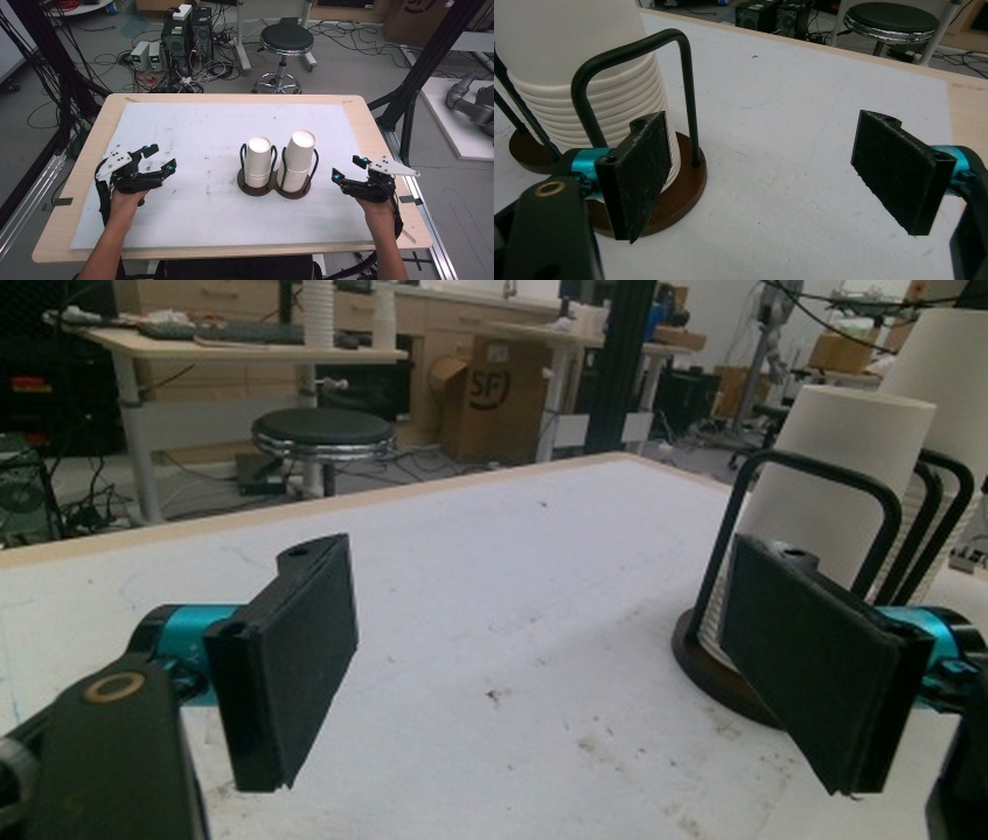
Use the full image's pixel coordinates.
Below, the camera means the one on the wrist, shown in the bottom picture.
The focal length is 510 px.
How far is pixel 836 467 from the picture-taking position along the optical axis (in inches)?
8.31

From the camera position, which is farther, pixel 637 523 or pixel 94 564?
pixel 637 523

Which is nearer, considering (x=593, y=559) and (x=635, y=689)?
(x=635, y=689)

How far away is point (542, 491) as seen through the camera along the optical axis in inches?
21.28

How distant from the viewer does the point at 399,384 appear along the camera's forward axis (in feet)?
9.13

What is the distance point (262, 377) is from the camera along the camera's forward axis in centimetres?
199.6

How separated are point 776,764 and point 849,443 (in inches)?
5.85

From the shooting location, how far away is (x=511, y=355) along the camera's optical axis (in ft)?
8.47

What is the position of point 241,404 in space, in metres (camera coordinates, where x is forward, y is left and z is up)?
(1.833, 0.922, 0.565)

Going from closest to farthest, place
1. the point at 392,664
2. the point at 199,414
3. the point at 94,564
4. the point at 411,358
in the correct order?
the point at 392,664 < the point at 94,564 < the point at 199,414 < the point at 411,358

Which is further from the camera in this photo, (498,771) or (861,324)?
(861,324)

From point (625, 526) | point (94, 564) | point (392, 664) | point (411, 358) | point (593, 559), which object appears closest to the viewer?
point (392, 664)

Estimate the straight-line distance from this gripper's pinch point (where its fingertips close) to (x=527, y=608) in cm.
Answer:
21.9

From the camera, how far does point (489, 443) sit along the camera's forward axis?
9.043ft

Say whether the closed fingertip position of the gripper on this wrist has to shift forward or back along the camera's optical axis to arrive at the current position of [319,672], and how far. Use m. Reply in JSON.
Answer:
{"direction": "back", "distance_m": 0.030}

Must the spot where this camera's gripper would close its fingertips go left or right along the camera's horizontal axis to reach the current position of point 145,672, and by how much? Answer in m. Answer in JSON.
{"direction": "left", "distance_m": 0.054}

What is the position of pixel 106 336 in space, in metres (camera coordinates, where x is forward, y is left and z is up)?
(1.164, 0.901, 0.517)

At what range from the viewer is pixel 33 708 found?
21.1 cm

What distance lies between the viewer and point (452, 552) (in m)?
0.39

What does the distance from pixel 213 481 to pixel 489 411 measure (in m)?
1.37

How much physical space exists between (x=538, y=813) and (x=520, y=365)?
8.758ft

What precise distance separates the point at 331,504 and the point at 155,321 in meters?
1.31

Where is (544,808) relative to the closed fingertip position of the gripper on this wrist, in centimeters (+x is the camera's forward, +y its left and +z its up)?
(8.5, -1.0, -9.0)

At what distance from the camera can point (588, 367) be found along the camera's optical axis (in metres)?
2.41

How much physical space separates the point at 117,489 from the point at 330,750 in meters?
2.10

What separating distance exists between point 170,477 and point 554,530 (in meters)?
2.13

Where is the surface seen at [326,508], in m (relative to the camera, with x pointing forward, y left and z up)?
(0.435, 0.144, 0.045)
